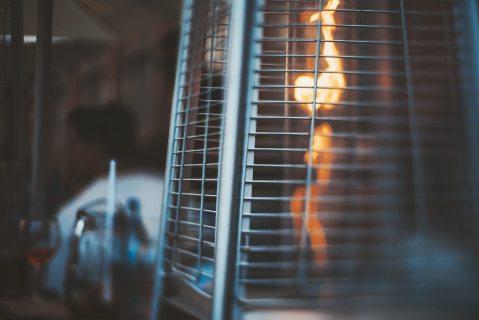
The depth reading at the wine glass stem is 1.5 m.
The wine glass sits 1.4 m from the camera.
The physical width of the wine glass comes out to 0.1 m.
